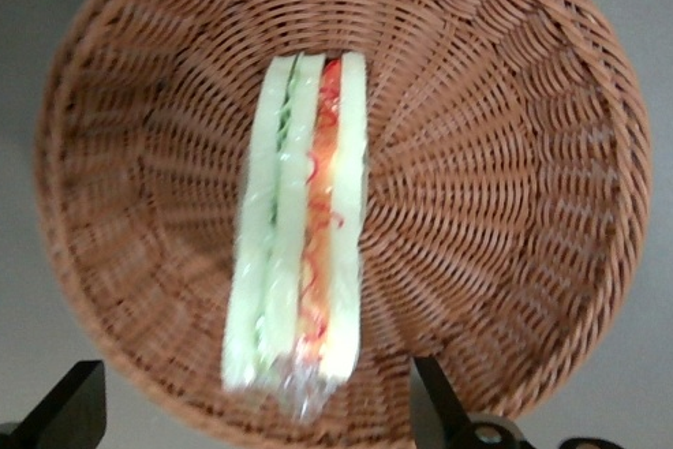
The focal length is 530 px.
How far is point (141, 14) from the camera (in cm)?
24.7
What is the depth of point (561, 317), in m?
0.27
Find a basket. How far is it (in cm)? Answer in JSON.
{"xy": [508, 167], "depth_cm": 28.2}
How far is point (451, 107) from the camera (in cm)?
27.4
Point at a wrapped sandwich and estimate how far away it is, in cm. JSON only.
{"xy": [303, 208], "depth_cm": 21.5}
